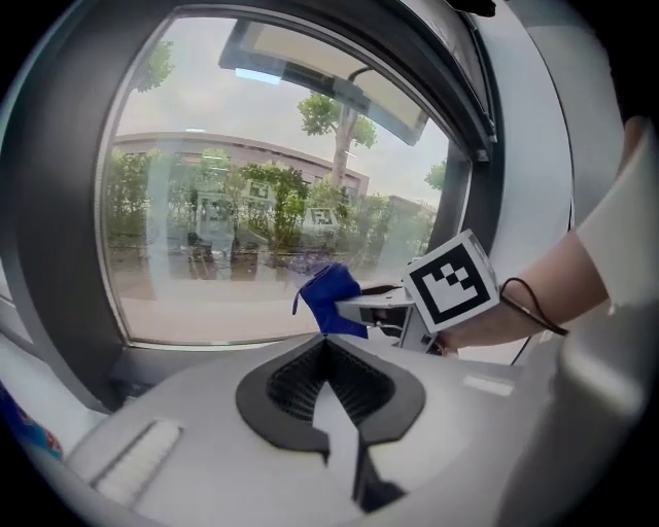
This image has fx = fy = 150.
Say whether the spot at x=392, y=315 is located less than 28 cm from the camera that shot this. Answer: Yep
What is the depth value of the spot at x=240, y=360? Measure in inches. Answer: The spot at x=240, y=360 sits about 2.6 in away.
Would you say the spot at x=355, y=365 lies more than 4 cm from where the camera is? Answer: Yep
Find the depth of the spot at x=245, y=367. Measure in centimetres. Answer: Its depth is about 6.0 cm.
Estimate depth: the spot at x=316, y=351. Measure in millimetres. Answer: Close to 94 mm.
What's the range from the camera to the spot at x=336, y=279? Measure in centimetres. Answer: About 21.8 cm from the camera.
